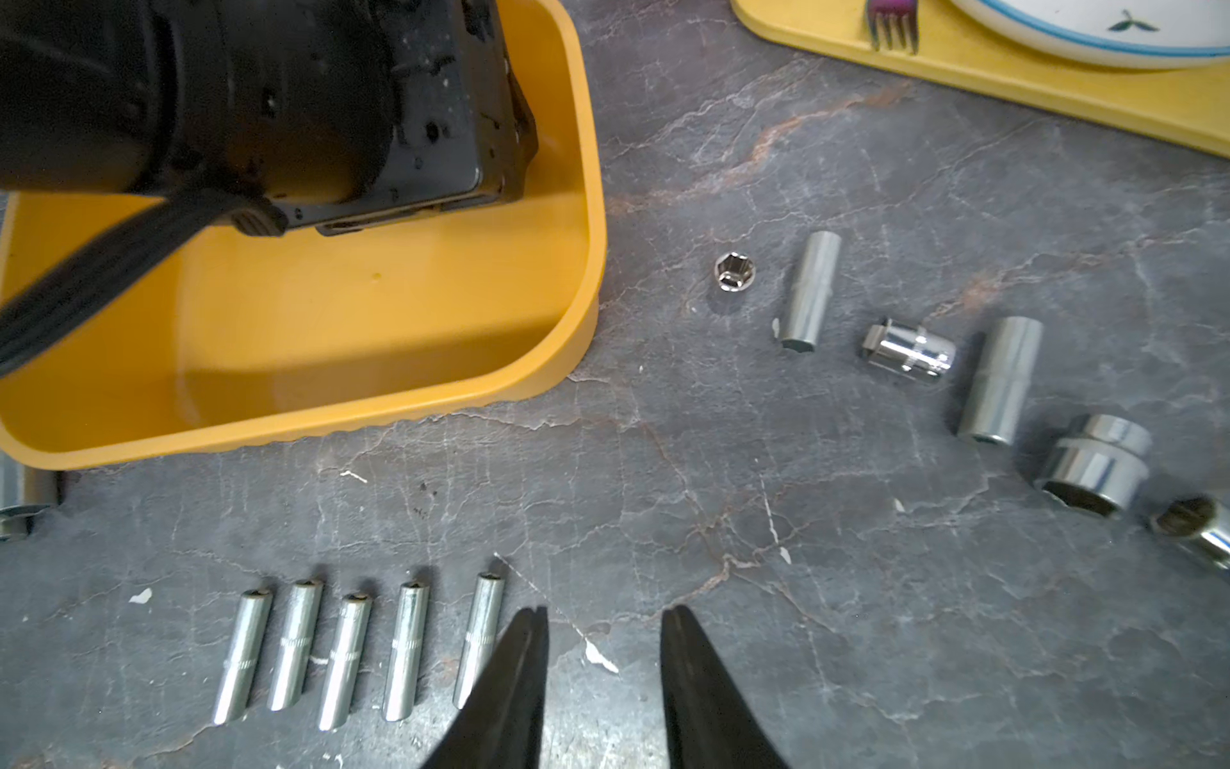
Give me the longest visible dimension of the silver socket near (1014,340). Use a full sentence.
In the real world, the longest dimension of the silver socket near (1014,340) is about 4.9 centimetres.
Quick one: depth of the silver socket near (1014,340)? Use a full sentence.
Along the camera's viewing axis, the silver socket near (1014,340) is 16.6 centimetres out.
